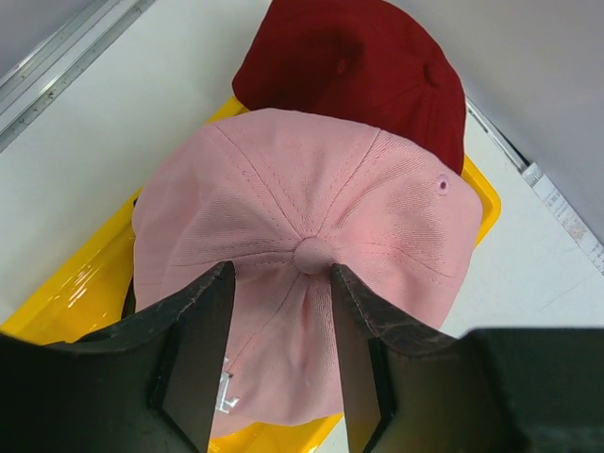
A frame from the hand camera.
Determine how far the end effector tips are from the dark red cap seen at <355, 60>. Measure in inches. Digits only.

5.6

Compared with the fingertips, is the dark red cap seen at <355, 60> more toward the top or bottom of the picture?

top

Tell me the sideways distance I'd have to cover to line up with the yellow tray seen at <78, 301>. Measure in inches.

left 6.9

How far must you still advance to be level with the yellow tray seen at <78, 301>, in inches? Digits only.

2.5

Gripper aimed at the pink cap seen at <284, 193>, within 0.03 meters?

yes

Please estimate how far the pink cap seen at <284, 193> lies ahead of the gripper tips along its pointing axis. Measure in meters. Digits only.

0.025

